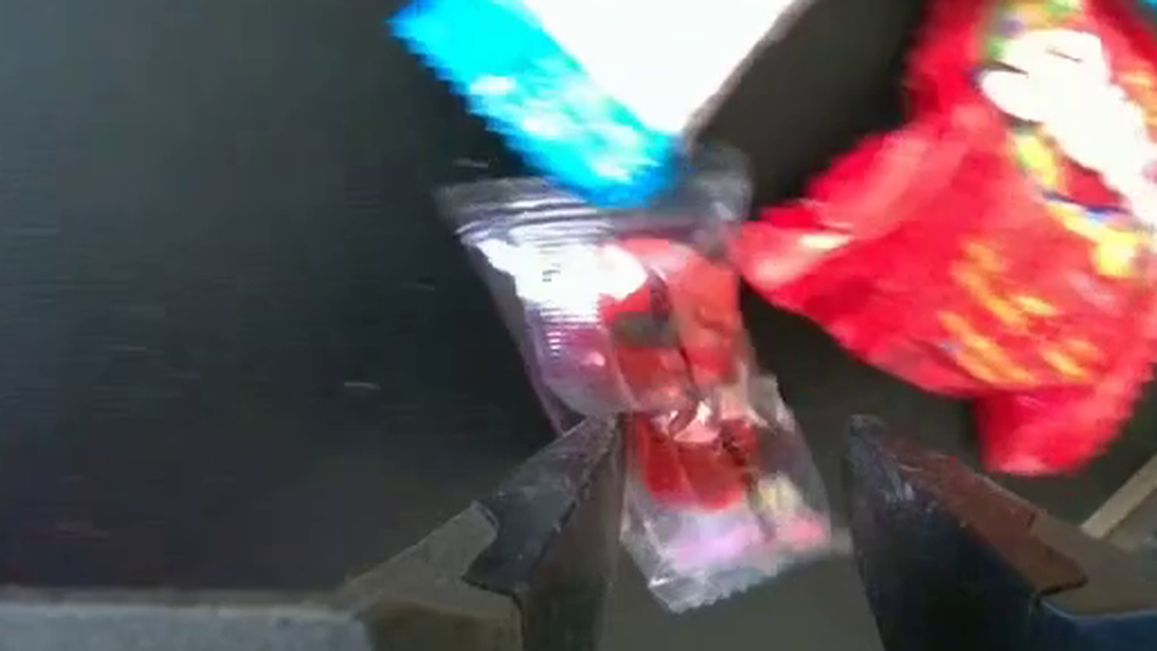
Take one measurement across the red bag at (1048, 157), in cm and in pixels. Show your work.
Physical size ≈ 5.9 cm
Edge pixels: (891, 373), (1145, 25)
Size in pixels = sqrt((1145 - 891)^2 + (373 - 25)^2) = 431 px
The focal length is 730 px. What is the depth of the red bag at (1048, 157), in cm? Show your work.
Depth = focal length * physical size / size in pixels = 730 * 5.9 / 431 = 10.0 cm
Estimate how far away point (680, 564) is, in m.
0.11
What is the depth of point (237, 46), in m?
0.08
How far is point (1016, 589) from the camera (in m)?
0.06
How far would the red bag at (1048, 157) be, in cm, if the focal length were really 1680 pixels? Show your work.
Depth = focal length * physical size / size in pixels = 1680 * 5.9 / 431 = 23.0 cm
